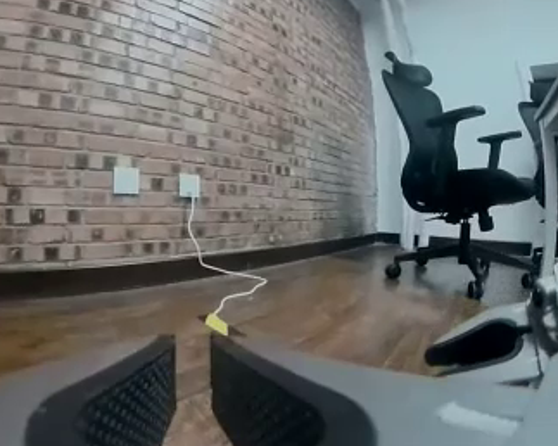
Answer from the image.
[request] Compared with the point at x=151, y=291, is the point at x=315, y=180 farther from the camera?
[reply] yes
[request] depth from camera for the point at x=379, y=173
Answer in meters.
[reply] 2.49
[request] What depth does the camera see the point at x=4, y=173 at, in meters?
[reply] 0.45
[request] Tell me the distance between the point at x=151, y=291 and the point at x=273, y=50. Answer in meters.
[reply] 1.38
